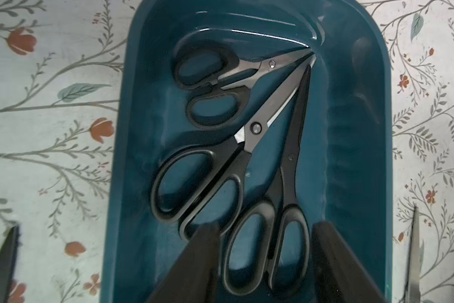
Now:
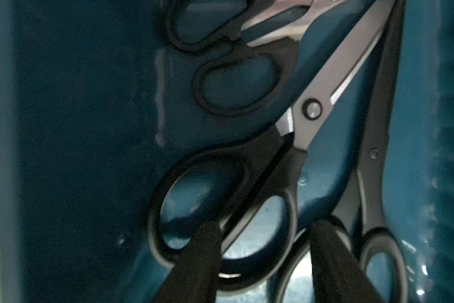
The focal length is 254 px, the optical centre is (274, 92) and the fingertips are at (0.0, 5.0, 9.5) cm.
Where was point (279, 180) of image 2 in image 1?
[234, 170]
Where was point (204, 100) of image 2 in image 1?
[192, 117]
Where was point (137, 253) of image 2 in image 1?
[142, 210]
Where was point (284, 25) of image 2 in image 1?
[243, 79]
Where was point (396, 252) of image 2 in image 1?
[302, 220]
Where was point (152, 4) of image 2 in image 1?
[169, 59]
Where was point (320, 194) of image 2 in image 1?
[258, 182]
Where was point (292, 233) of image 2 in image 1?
[239, 207]
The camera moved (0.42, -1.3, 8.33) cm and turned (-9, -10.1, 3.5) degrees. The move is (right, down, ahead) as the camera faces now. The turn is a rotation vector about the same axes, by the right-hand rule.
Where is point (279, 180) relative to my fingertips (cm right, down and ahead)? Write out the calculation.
In image 1: (234, 170)
Lens distortion: small
With the camera's turn undone = (234, 170) rotated by (9, 10.1, -3.5) degrees = (283, 128)
Shift in y = 128 - 180 = -52 px
Pixels from centre = 128 - 92 = 36 px
Depth = (focal length * move down - pixels from centre * move ahead) / shift = (254 * (-1.3) - 36 * 8.33) / (-52) = (-330.2 - 299.88) / (-52) = -630.08 / (-52) = 12.1 cm
Right of the camera ~ 0.2 cm
Down from the camera ~ 3.9 cm
Offset = (right, down, depth) - fingertips = (0.2, 3.9, 12.1) - (0.0, 5.0, 9.5) = (0.2, -1.1, 2.6) cm
Between the fingers? no
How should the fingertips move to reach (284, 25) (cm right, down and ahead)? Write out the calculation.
In image 1: (243, 79)
Lens distortion: small, but non-square pixels can throw off triangulation
Estimated depth ~ 12.0 cm
Right of the camera ~ 0.5 cm
Down from the camera ~ -2.9 cm
Offset = (right, down, depth) - fingertips = (0.5, -2.9, 12.0) - (0.0, 5.0, 9.5) = (0.5, -7.9, 2.5) cm
Between the fingers? no
